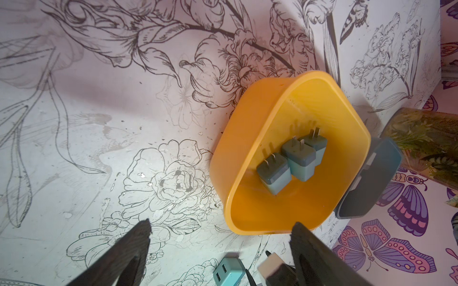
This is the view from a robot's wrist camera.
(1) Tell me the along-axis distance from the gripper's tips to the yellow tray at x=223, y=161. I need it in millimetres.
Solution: 72mm.
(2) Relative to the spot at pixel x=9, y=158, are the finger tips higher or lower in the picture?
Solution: Lower.
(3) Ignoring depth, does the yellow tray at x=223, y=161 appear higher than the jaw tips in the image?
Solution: Yes.
